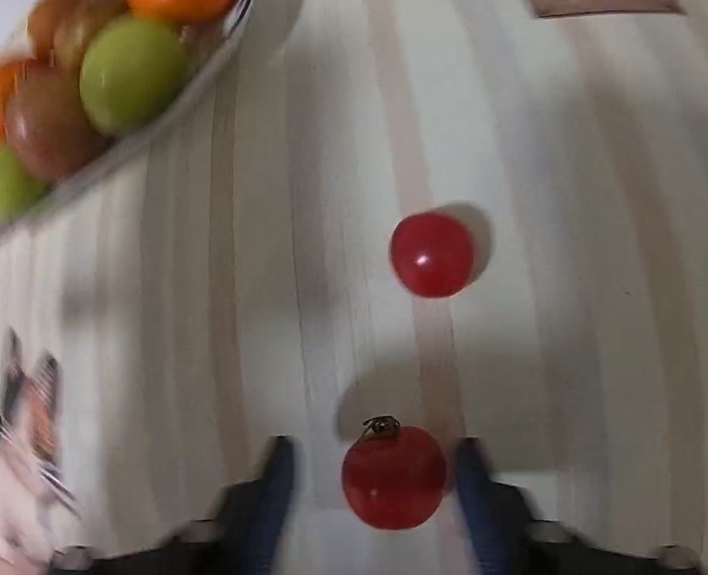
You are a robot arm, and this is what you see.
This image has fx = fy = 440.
which of the point at column 481, row 12 and the point at column 612, row 286 does the camera see from farther away Answer: the point at column 481, row 12
What distance is the point at column 385, row 262 from the camera at? Answer: 148 mm
Now find how far the point at column 481, row 12 is from the point at column 238, row 561. Answer: 204 mm
Which sits in front relative to the camera, the point at column 151, row 19 or the point at column 64, row 512? Answer: the point at column 151, row 19
i need the depth for the point at column 238, row 561 Answer: 65 mm
Based on this photo, what's the distance between the point at column 612, row 286 and the point at column 151, row 19? Answer: 222 mm
Compute the norm of the vector from the point at column 385, row 262 to the point at column 64, row 512. Answer: 234 mm
How far is the point at column 35, row 460 from where the picture was taken? Answer: 210 mm
